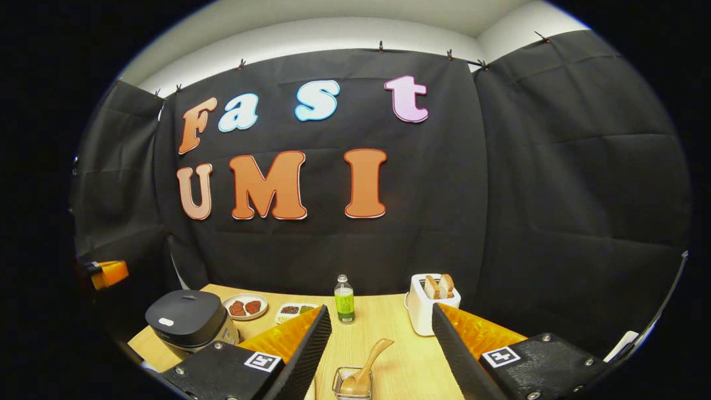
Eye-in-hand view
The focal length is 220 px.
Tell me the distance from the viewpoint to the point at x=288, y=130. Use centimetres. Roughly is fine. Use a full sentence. The point at x=288, y=130 has a depth from the camera of 87 cm.
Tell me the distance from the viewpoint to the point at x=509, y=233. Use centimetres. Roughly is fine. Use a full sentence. The point at x=509, y=233 has a depth from the camera of 70 cm.
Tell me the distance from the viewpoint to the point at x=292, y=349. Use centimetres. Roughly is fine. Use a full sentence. The point at x=292, y=349 has a depth from the camera of 8 cm.
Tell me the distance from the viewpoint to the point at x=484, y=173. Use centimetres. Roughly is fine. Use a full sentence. The point at x=484, y=173 has a depth from the camera of 84 cm.
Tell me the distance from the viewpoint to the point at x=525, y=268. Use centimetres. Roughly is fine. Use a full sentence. The point at x=525, y=268 has a depth from the camera of 59 cm.
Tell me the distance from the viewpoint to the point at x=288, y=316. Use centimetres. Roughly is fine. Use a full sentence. The point at x=288, y=316 has a depth from the camera of 63 cm.
